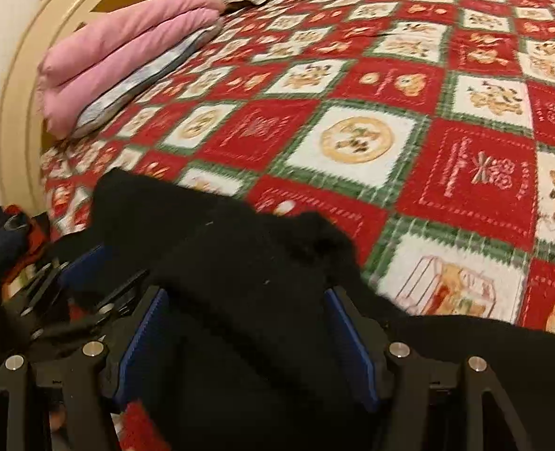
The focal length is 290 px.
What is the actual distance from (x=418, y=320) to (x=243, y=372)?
0.078 meters

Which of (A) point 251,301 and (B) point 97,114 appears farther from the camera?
(B) point 97,114

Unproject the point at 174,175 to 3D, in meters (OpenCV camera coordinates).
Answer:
(-0.098, -0.048, 0.263)

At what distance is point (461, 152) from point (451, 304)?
0.102m

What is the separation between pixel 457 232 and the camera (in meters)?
0.131

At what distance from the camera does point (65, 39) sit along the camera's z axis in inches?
17.11

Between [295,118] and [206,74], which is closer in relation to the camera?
[295,118]

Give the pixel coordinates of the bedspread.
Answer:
(472, 169)

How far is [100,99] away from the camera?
1.684 ft

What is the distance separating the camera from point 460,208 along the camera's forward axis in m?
0.138

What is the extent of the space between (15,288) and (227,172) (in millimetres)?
679

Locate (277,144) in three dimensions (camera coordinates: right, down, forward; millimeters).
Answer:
(1, -64, 222)

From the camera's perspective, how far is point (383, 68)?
0.244 m

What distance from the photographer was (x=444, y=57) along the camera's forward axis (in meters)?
0.229

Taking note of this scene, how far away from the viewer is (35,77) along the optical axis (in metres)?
0.610

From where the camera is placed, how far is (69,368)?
5.6 cm

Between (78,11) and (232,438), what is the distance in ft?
3.850

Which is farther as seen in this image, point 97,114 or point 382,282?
point 97,114
